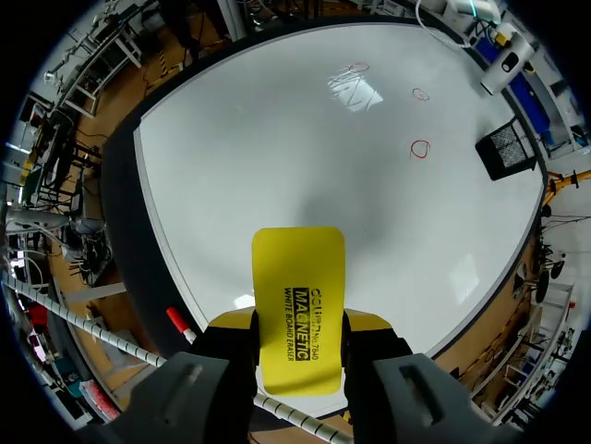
**Question:** Depth to the spot at [142, 198], please. (Unit: inches) Roughly is fine.
**Answer:** 9

**Question:** what depth is the spot at [416, 238] at
(Unit: inches) Roughly is fine.
**Answer:** 8

**Question:** Give me the range from the camera to the spot at [304, 125]. (Unit: inches) Roughly is fine.
**Answer:** 8

**Question:** dist the spot at [250, 95] to the spot at [267, 189], in inches? Roughly is fine.
**Answer:** 6

